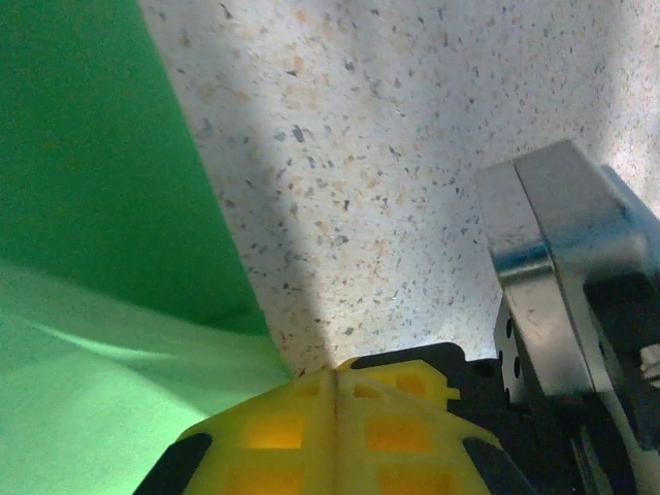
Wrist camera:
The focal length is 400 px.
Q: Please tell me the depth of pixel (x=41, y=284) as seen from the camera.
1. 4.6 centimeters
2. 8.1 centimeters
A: 2. 8.1 centimeters
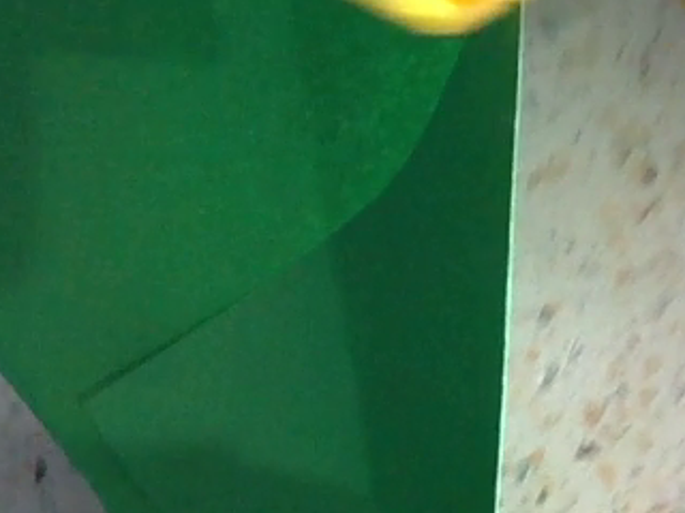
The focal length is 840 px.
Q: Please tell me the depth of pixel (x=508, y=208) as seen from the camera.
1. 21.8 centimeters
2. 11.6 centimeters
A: 2. 11.6 centimeters
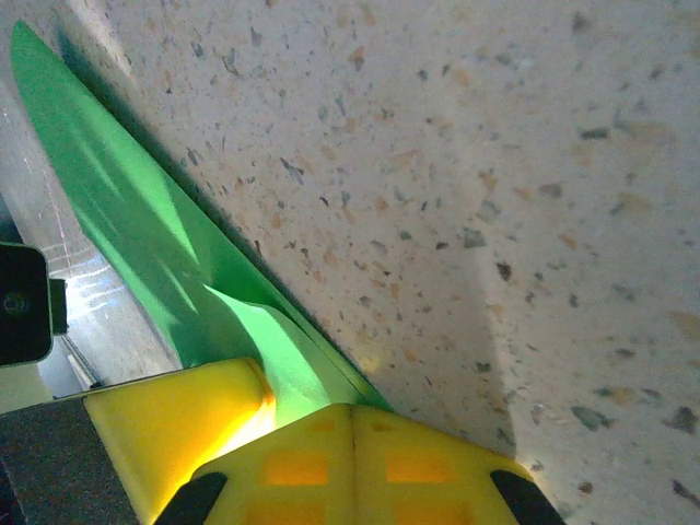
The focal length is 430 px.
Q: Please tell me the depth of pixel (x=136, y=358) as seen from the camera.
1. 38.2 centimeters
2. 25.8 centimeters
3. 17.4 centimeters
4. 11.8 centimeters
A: 2. 25.8 centimeters
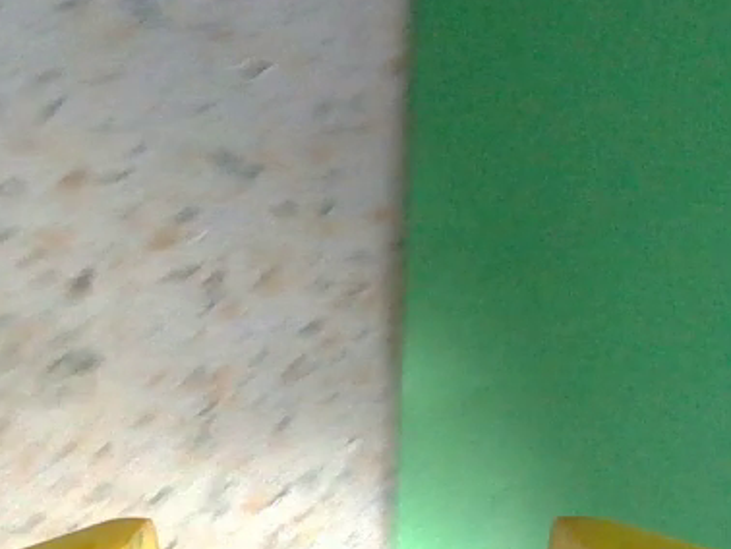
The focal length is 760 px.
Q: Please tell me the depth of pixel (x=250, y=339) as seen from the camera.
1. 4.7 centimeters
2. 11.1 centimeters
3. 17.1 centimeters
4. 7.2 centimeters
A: 2. 11.1 centimeters
